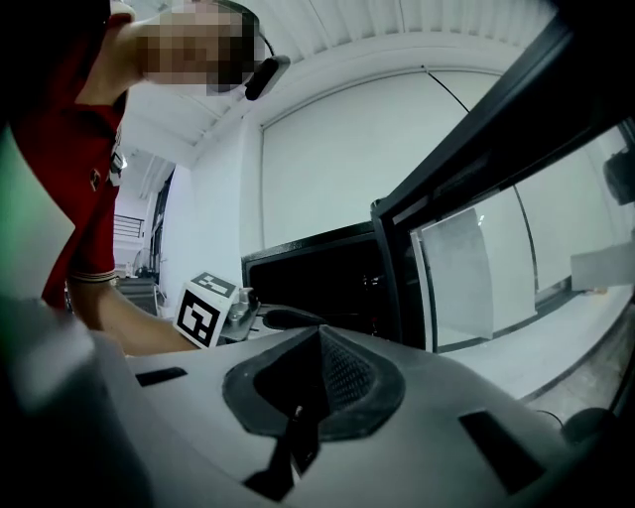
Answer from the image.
the surface at column 222, row 267 to the surface at column 241, row 315 dist	1.123 meters.
closest to lens, the surface at column 241, row 315 or the surface at column 440, row 306	The surface at column 440, row 306.
camera depth of the surface at column 289, row 132	1.231 meters.
the surface at column 289, row 132–the surface at column 231, row 199 distance	0.861 meters.
the surface at column 231, row 199 distance from viewpoint	1.122 meters.
the surface at column 326, row 157 camera depth	1.023 meters.
the surface at column 222, row 267 camera distance	1.066 meters.
